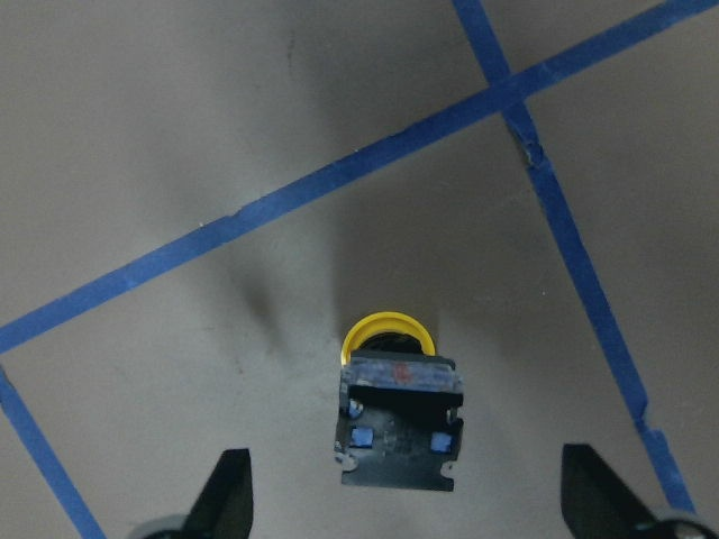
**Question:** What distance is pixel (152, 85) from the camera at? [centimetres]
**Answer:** Roughly 20.3 centimetres.

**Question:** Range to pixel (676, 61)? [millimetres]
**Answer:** Roughly 203 millimetres.

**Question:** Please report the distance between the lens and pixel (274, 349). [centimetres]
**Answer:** Roughly 21.9 centimetres.

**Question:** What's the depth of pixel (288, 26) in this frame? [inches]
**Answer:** Roughly 7.9 inches.

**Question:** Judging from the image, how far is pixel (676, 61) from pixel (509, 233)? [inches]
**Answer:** Roughly 3.6 inches.

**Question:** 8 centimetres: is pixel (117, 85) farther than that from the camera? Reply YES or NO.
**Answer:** YES.

